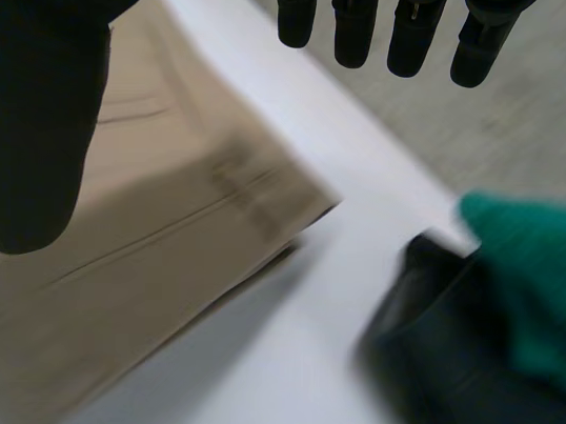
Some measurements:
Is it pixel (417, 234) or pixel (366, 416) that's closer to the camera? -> Pixel (366, 416) is nearer.
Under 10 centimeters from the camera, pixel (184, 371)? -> no
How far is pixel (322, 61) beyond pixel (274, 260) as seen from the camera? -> It's 35.7 centimeters farther away.
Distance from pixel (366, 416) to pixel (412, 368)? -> Roughly 4.7 centimeters.
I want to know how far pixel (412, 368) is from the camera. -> About 21.4 centimeters from the camera.
